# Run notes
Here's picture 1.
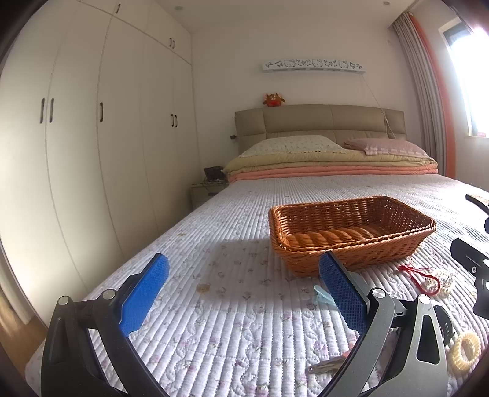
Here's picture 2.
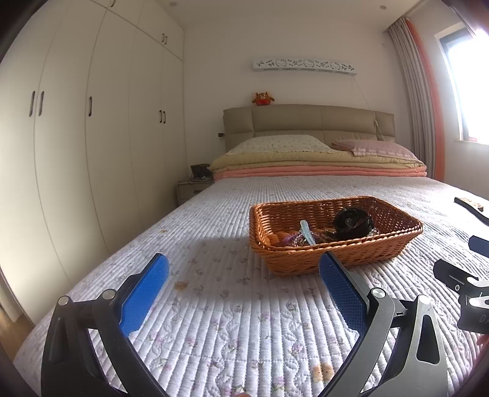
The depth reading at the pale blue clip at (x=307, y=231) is 28.8 cm.
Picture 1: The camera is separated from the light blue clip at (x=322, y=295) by 18.9 cm.
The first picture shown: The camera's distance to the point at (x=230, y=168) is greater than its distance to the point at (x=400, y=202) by 97.7 cm.
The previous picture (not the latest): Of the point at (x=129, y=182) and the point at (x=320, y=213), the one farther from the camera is the point at (x=129, y=182).
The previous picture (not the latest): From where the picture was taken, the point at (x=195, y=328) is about 17.4 cm away.
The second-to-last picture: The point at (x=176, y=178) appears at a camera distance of 162.1 cm.
